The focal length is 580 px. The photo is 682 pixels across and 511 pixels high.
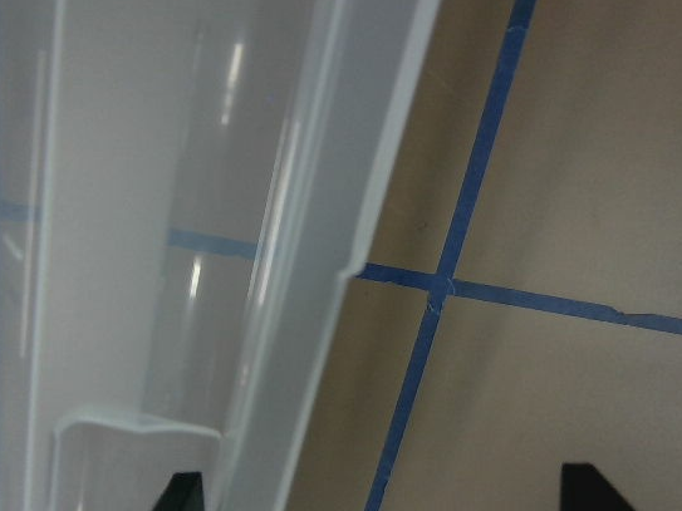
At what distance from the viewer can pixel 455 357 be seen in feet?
1.15

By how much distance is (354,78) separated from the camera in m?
0.29

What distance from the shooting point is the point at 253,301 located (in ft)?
1.08

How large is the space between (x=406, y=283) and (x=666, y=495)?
0.821ft

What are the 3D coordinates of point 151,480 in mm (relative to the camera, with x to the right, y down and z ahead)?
(-122, 145, 372)

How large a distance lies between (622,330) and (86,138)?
0.32m

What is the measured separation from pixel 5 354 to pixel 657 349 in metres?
0.39

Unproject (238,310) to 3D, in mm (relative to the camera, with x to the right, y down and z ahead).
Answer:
(-58, 31, 331)

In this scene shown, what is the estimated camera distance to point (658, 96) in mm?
299

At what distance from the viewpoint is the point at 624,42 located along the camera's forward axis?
0.29 meters

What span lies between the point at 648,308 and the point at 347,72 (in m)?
0.22

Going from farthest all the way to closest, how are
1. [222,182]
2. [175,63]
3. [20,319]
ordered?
[20,319] → [222,182] → [175,63]

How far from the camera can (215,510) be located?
38.3cm

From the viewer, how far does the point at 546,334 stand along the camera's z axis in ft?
1.14

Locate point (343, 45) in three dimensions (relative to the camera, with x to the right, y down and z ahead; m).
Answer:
(0.001, -0.100, 0.282)

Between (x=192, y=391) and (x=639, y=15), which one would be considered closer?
(x=639, y=15)

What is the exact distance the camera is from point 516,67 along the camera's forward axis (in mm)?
290

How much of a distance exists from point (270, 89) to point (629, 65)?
178 mm

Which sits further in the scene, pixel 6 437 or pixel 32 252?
pixel 6 437

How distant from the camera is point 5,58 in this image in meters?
0.28

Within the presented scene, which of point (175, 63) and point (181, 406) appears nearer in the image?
point (175, 63)

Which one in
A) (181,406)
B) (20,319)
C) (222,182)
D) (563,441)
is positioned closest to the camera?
(222,182)

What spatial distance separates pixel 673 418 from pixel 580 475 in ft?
0.96
